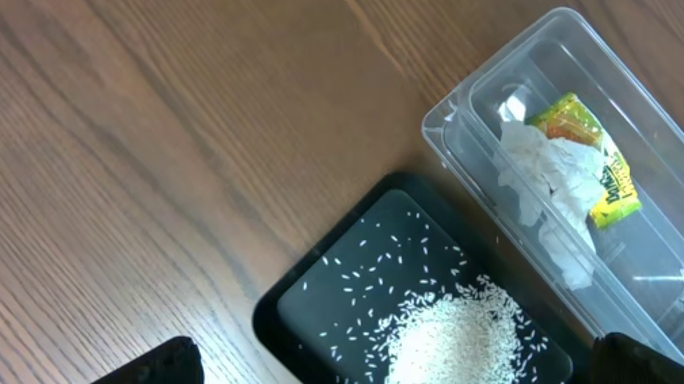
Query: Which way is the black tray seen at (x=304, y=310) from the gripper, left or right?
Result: To line up with the black tray seen at (x=304, y=310), the gripper must shift left.
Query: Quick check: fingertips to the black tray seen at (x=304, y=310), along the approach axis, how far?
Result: Looking down the gripper's axis, the fingertips are behind the black tray seen at (x=304, y=310) by 0.24 meters.
